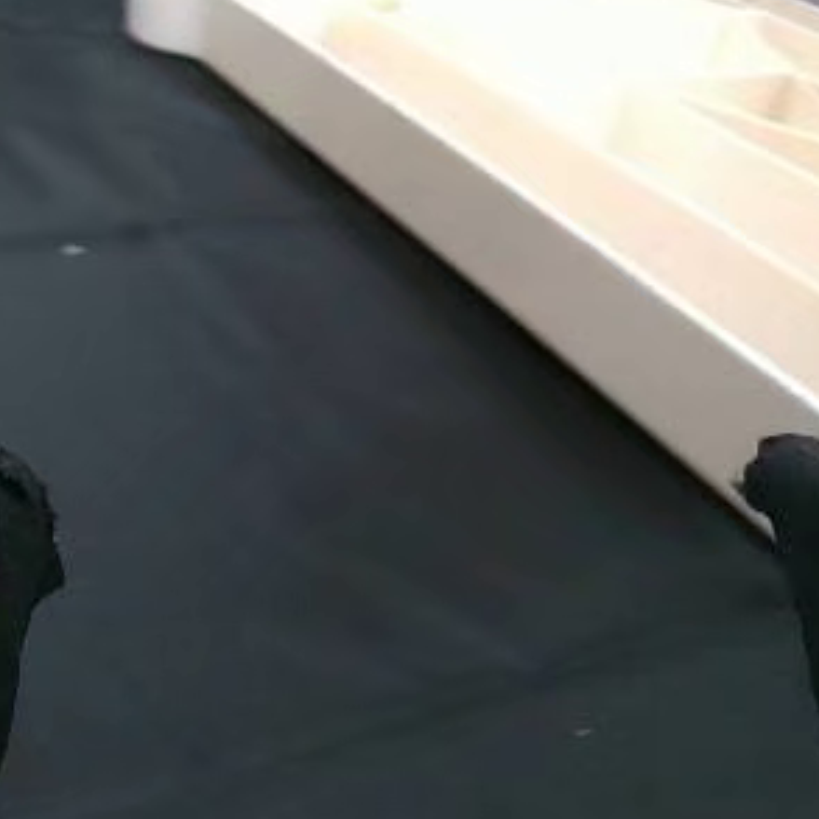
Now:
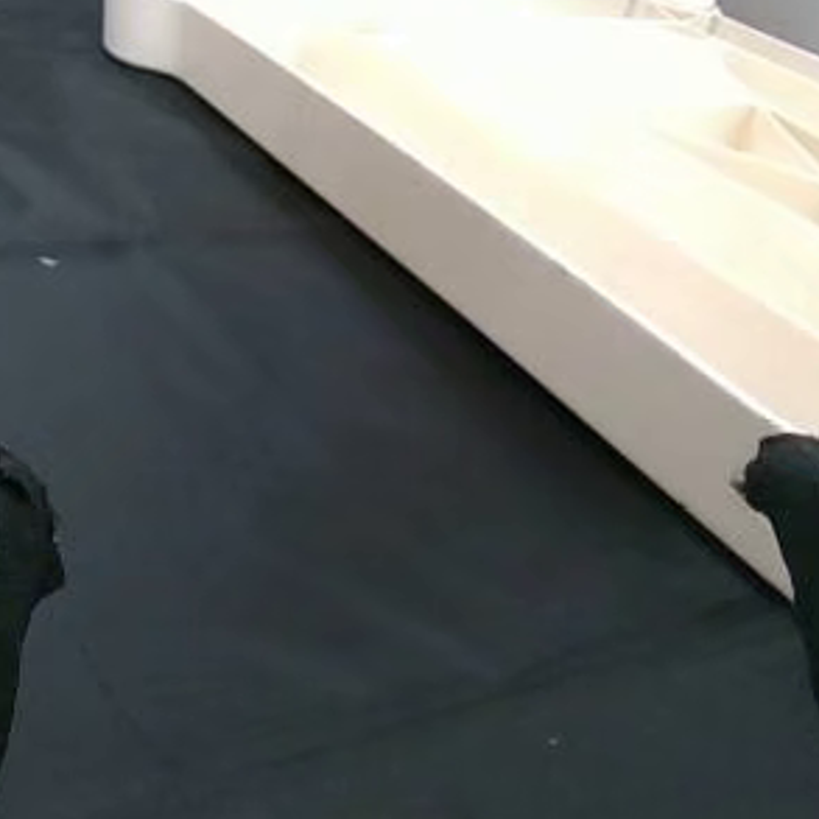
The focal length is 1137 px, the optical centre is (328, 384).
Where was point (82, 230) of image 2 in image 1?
[105, 217]
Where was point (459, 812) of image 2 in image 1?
[486, 805]
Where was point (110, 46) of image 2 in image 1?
[133, 30]
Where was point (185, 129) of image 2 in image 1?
[210, 113]
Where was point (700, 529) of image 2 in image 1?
[734, 513]
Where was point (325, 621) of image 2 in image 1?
[350, 612]
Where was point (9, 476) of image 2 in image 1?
on the gripper
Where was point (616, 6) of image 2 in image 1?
out of view
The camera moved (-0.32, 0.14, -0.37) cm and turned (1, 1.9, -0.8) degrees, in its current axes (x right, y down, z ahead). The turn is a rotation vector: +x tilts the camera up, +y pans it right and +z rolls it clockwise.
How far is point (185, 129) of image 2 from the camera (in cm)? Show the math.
Match in image 1: (210, 113)
Lens distortion: small
Without the rotation = (210, 113) rotated by (-1, -1.9, 0.8) degrees = (176, 131)
Disparity in x = 176 - 185 = -9 px, too small to triangulate
Depth ≈ 42.3 cm
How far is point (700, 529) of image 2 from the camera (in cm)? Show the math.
Match in image 1: (734, 513)
Lens distortion: small
Without the rotation = (734, 513) rotated by (-1, -1.9, 0.8) degrees = (691, 537)
Disparity in x = 691 - 700 = -9 px, too small to triangulate
Depth ≈ 26.9 cm
